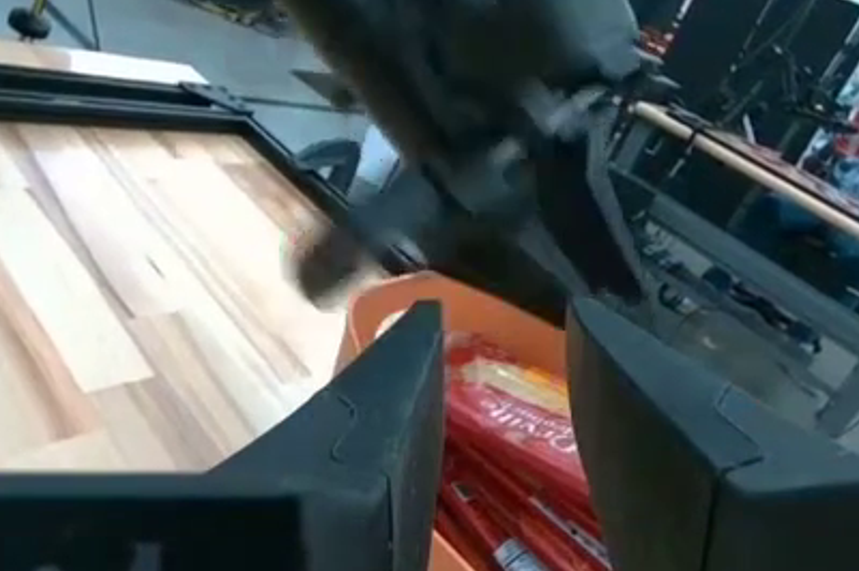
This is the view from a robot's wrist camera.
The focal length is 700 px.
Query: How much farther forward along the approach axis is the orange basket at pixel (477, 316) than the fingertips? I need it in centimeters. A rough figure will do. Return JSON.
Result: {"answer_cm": 27}
